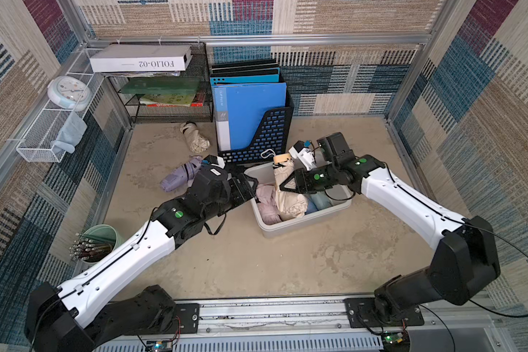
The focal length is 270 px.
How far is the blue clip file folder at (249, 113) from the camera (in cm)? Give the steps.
Edges: (249, 83), (249, 143)
True size ~ 21.7 cm
Size in pixels = 143 - 83 = 60 px
Distance = focal length * true size / size in pixels = 270 * 21.7 / 60 = 97.7 cm
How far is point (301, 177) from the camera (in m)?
0.712
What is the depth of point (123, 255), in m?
0.461
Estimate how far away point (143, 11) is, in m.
0.884
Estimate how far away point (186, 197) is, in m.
0.574
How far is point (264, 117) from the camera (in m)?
0.898
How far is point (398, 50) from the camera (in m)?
1.025
